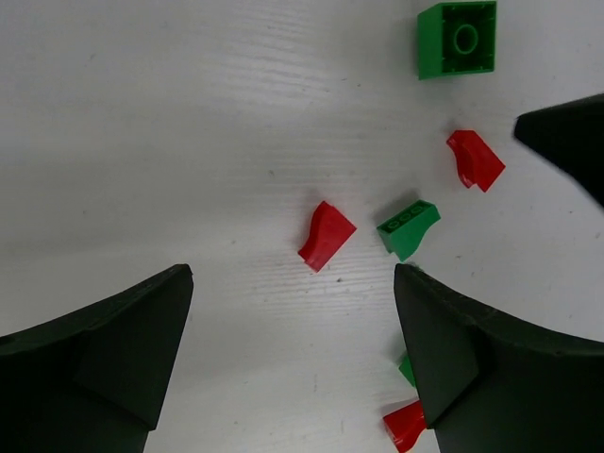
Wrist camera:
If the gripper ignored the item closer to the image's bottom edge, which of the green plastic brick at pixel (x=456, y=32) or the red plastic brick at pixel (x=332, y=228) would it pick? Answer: the green plastic brick
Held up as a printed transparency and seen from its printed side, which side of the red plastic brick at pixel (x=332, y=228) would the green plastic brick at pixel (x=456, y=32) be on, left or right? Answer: right
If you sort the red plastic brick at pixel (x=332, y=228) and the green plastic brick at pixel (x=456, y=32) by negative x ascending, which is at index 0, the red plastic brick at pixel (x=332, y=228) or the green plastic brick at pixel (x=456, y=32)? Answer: the green plastic brick
